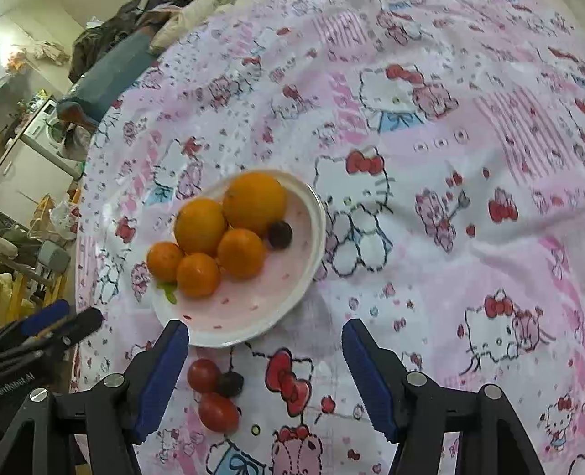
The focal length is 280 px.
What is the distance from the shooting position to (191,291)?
0.252 m

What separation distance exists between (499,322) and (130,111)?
64.8 centimetres

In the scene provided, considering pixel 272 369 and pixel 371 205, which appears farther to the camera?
pixel 371 205

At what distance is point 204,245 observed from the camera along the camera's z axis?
0.266 metres

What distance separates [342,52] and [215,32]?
0.409m

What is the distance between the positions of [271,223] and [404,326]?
0.487 feet

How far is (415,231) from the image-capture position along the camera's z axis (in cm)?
21.4

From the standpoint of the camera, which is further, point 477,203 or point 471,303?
point 477,203

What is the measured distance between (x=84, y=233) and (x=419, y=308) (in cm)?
53.2

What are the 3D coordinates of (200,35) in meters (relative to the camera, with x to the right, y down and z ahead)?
(-0.217, -0.522, 0.554)

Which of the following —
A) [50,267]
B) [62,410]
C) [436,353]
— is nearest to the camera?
[62,410]

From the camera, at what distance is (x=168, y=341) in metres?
0.093

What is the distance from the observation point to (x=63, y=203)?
1.506 metres

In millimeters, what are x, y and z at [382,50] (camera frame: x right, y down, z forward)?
(137, -273, 330)

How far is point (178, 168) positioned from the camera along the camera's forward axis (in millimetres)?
383

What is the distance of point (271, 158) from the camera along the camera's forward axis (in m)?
0.330

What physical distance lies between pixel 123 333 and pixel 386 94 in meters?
0.423

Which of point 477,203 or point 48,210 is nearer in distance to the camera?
point 477,203

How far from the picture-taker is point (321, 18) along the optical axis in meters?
0.386

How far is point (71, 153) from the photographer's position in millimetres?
675

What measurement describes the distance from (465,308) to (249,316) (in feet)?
0.580

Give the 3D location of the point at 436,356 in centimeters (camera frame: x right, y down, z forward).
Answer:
(9.9, 7.8, 16.1)

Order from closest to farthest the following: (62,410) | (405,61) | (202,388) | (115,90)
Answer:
(62,410)
(202,388)
(405,61)
(115,90)
